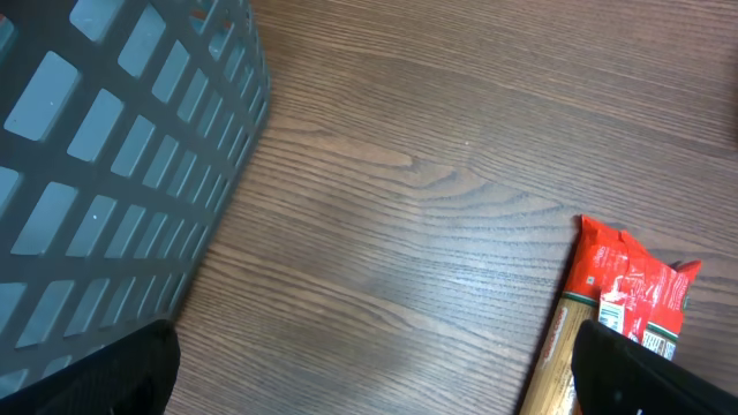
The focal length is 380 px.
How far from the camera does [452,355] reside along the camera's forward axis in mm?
294

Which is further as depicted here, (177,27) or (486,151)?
(486,151)

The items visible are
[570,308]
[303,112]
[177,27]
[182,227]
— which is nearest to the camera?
[177,27]

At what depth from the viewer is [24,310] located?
0.13 m

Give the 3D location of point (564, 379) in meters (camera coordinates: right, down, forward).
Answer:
(0.046, 0.041, 0.089)

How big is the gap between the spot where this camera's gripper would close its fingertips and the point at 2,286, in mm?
124

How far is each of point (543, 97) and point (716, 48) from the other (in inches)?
6.62

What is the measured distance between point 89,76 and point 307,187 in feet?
0.66

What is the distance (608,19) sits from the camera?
0.35 m

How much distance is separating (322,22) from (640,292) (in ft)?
1.13

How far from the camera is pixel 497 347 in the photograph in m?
0.29

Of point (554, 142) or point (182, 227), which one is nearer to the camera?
point (182, 227)

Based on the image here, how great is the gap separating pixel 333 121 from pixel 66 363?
0.801 feet

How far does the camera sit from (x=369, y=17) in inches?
13.81

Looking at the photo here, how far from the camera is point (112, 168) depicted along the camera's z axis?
0.15m

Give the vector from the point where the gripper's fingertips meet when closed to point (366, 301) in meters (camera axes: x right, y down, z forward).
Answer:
(-0.003, 0.041, 0.207)

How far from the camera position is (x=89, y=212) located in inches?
5.78

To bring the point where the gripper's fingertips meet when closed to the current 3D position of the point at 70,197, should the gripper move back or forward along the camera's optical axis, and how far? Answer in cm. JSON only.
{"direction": "forward", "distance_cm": 4.0}

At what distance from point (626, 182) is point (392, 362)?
249 millimetres

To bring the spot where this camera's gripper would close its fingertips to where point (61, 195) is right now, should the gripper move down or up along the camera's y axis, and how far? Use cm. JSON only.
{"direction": "up", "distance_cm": 3.9}

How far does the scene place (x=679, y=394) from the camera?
61mm

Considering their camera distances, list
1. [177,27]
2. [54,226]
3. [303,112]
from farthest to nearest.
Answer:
[303,112]
[177,27]
[54,226]

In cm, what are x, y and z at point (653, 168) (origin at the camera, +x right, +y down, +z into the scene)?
(24.3, -3.5, 32.0)

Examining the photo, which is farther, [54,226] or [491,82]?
[491,82]

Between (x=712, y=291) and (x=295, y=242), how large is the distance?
1.119 ft

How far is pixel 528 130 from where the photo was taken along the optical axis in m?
0.33

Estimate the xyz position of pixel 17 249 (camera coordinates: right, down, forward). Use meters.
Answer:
(-0.116, 0.013, 0.122)
